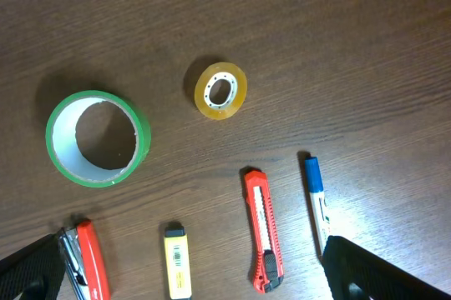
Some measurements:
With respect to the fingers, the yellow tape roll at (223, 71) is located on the right.
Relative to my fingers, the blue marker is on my right.
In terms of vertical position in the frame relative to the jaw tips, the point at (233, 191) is further up.
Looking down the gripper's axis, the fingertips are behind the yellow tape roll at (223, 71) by 207mm.
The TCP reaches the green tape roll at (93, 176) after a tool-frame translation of 101mm left, 62mm down and 156mm forward.
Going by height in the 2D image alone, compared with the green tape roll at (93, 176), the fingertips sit lower.
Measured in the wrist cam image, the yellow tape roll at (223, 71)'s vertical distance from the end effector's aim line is 30mm up.
